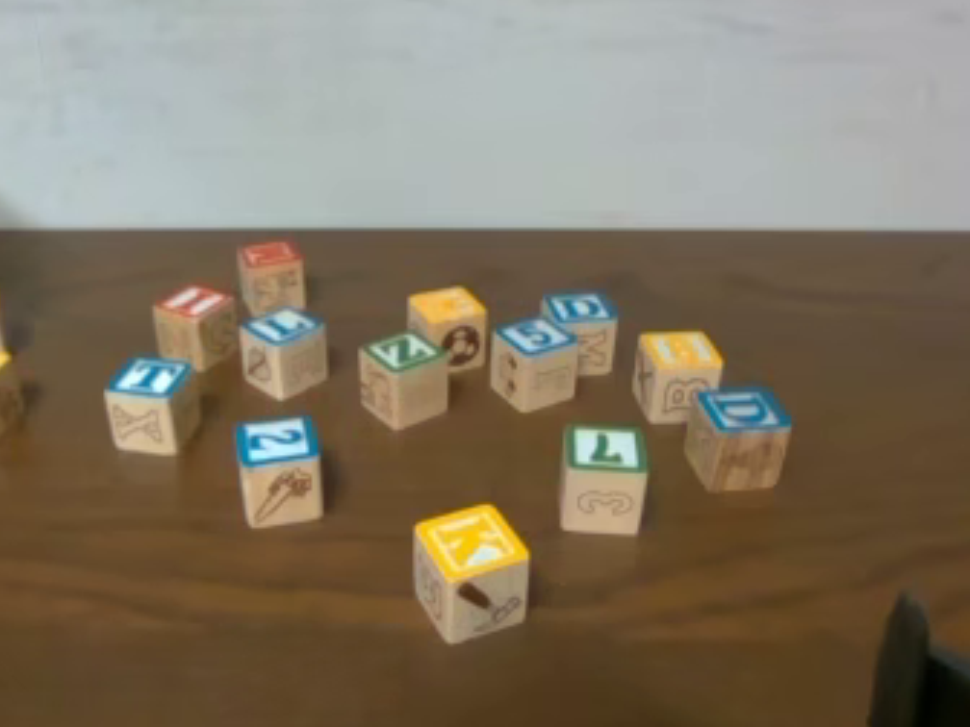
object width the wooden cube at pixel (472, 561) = 4.0 cm
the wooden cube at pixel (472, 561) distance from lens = 30.4 cm
